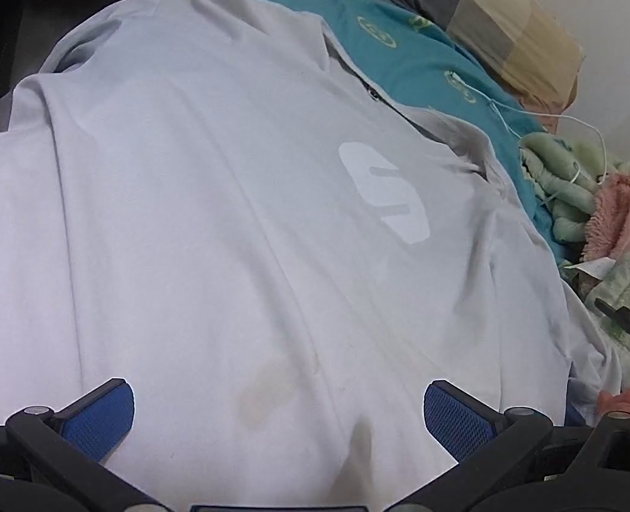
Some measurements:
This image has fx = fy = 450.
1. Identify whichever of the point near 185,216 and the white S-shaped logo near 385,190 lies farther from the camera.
white S-shaped logo
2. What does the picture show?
A white garment with a pale logo is spread out on a bed, with two blue-padded gripper fingers in the foreground.
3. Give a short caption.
Stained white top laid out before a gripper
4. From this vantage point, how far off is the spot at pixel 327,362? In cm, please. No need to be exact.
21
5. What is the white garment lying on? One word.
Bed
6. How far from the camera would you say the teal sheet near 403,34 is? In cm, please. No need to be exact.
71
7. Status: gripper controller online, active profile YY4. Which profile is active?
The active profile is YY4.
